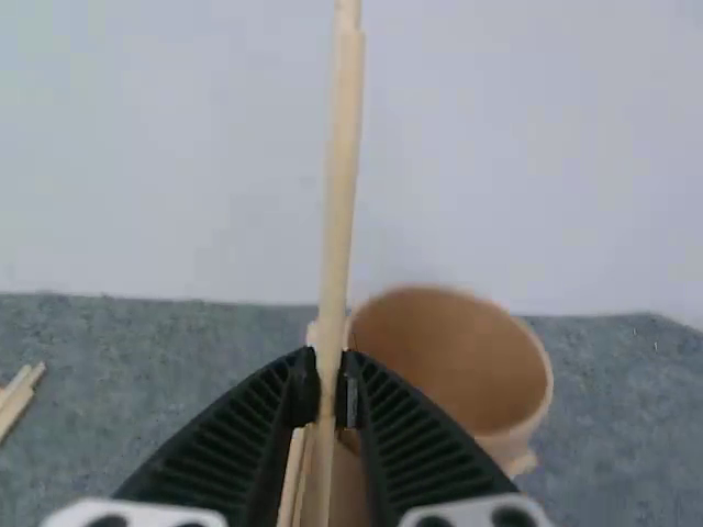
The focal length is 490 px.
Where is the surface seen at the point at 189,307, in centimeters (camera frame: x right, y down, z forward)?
(-14.8, 3.7, 42.4)

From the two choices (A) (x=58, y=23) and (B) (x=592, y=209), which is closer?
(A) (x=58, y=23)

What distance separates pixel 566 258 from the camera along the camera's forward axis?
0.449 m

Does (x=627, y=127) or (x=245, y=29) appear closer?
(x=245, y=29)

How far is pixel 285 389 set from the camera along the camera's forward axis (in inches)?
4.25

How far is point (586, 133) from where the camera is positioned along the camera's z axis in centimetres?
37.2

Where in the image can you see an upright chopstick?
(339,210)

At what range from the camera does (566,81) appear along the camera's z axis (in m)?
0.347

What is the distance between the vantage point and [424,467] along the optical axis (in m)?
0.085

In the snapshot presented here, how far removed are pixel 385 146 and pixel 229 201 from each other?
0.427ft

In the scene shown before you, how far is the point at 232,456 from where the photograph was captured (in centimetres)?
8.9

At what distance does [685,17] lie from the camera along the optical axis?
32.4 cm

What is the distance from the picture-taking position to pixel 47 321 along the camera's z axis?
15.24 inches

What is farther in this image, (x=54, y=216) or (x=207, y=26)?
(x=54, y=216)

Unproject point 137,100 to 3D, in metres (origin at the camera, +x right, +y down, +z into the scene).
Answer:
(-0.154, -0.112, 0.340)

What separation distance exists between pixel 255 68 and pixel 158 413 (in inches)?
9.49

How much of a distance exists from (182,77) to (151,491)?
0.313 meters

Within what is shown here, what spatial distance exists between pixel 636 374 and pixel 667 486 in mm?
109
